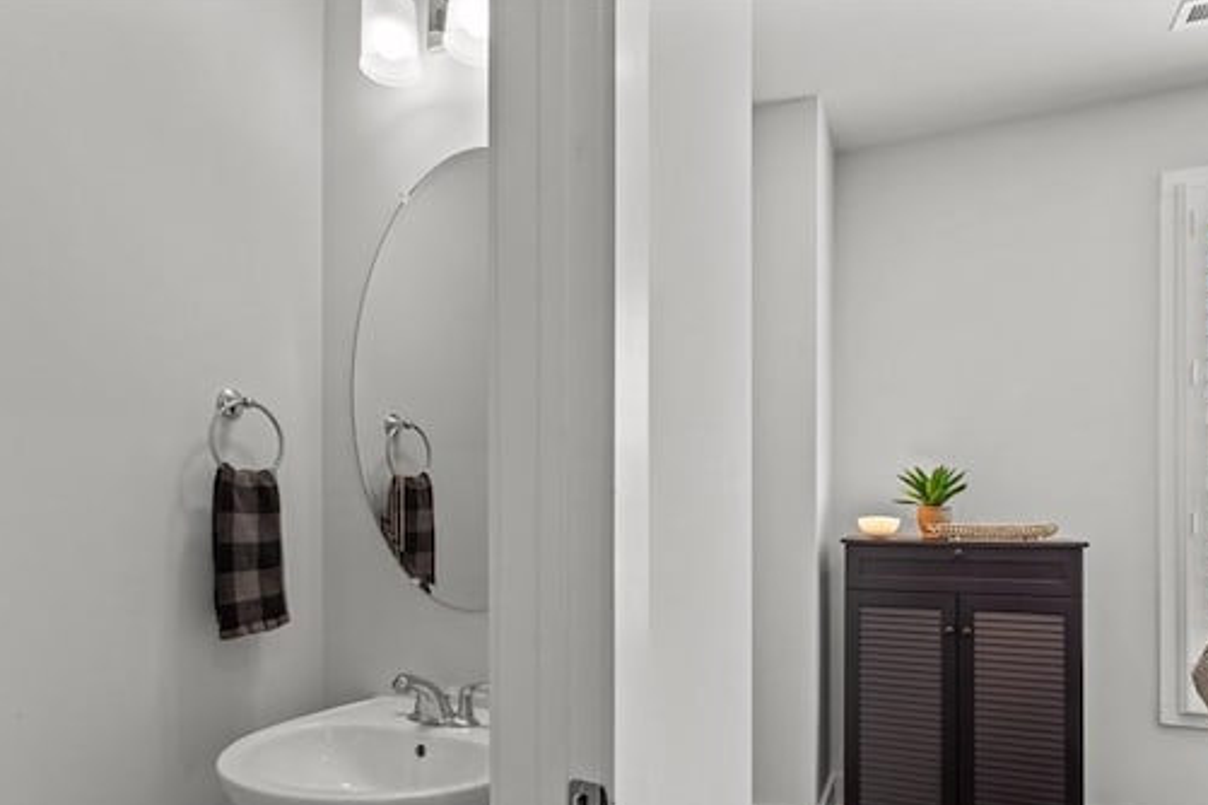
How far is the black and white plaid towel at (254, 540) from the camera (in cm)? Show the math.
Edge pixels: (230, 463), (242, 637)
Actual size ≈ 31.6 cm
Size in pixels = √((242 - 230)² + (637 - 463)²) = 174 px
Focal length ≈ 820 px
Depth = focal length × actual size / size in pixels = 820 × 31.6 / 174 = 148.9 cm
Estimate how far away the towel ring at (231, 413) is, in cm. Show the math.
Edge pixels: (222, 389), (222, 462)
Actual size ≈ 13.7 cm
Size in pixels = 462 - 389 = 73 px
Depth = focal length × actual size / size in pixels = 820 × 13.7 / 73 = 153.9 cm
